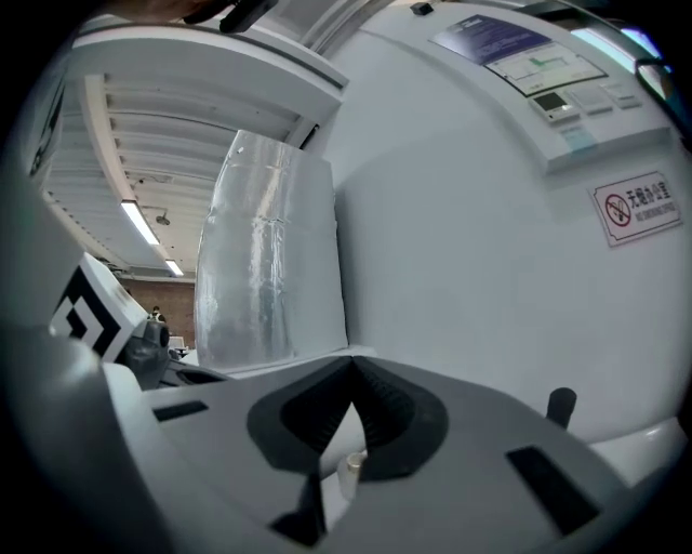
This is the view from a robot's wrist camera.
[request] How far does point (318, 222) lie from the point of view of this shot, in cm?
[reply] 46.8 centimeters
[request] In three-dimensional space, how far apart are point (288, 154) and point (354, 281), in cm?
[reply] 48.1 centimeters
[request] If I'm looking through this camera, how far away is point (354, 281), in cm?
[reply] 53.6 centimeters
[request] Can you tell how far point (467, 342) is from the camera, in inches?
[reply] 10.9 inches
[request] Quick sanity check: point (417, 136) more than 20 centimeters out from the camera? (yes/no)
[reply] yes
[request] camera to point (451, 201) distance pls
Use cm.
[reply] 32.1 centimeters
